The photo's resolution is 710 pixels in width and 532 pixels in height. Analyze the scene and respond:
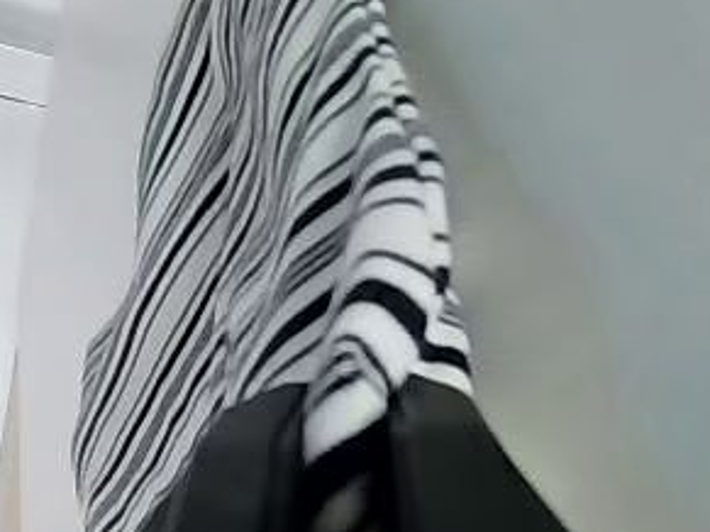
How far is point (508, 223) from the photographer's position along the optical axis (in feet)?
0.39

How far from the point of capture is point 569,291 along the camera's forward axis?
0.345 ft

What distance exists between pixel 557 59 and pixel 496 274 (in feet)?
0.11

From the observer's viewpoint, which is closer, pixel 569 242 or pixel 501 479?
pixel 501 479

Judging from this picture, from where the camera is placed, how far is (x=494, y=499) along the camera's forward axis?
0.07m

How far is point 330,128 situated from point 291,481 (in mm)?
94

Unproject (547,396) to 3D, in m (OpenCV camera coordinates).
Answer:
(0.027, 0.018, 0.104)

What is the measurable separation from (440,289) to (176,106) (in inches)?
7.35

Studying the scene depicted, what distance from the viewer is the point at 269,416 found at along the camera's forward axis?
0.07m

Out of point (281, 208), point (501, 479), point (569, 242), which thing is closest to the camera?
point (501, 479)

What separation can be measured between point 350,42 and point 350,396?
96mm

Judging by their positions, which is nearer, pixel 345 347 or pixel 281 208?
pixel 345 347

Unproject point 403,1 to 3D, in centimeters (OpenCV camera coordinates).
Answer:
(1.0, -5.3, 16.3)

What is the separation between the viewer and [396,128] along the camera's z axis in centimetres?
13.0

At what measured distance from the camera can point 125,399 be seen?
25.3 centimetres

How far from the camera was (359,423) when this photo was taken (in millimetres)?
75

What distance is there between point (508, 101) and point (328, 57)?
48 millimetres

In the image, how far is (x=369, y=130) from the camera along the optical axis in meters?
0.13

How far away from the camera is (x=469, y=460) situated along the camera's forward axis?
0.07 meters

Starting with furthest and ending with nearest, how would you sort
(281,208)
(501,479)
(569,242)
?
(281,208) → (569,242) → (501,479)

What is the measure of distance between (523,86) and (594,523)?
0.07 m

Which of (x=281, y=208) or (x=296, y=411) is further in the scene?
(x=281, y=208)

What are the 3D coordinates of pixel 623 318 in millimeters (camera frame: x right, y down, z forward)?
(34, 7, 97)
